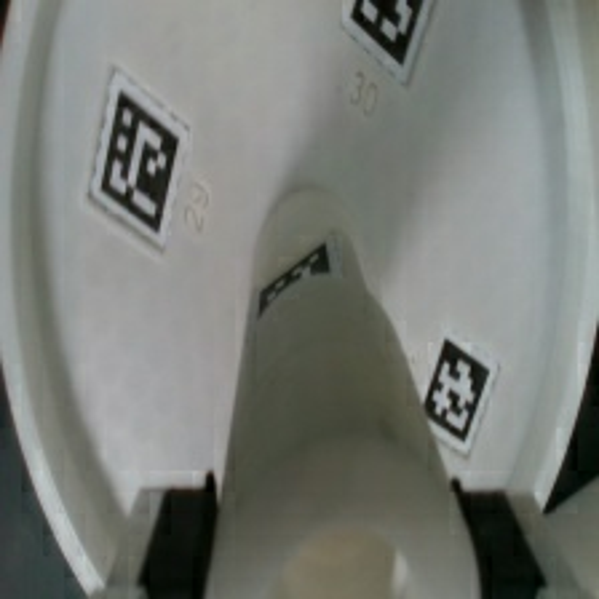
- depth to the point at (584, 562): 16.7 cm
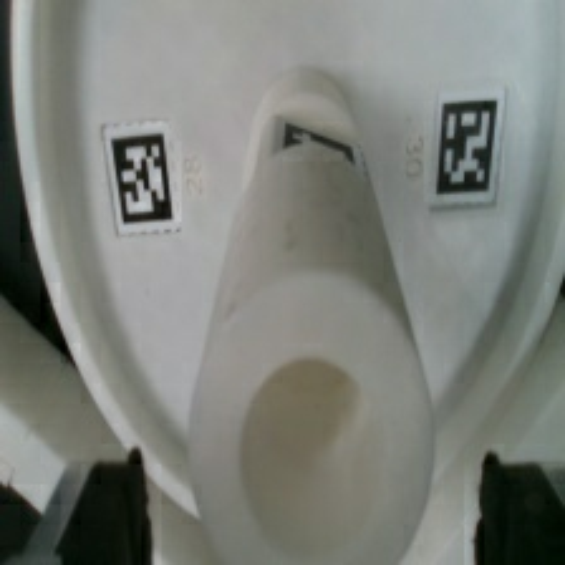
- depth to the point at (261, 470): 7.9 cm
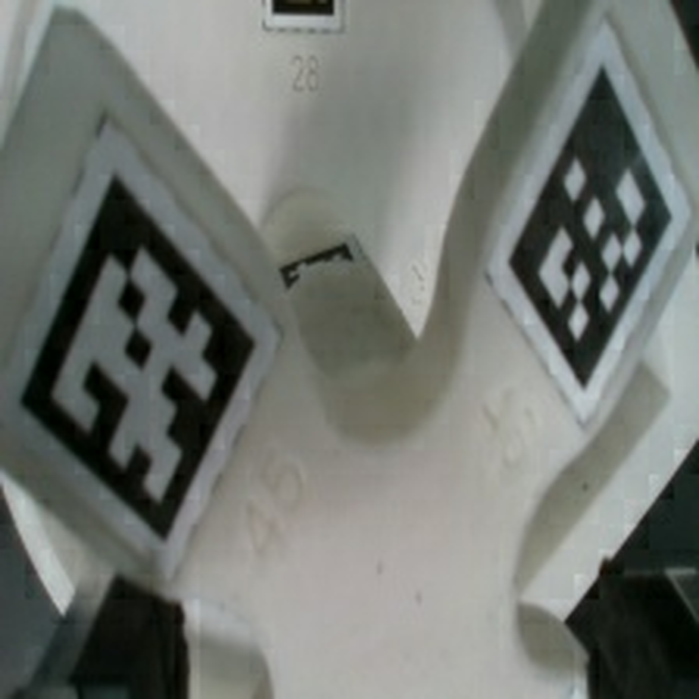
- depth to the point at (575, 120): 7.0 cm
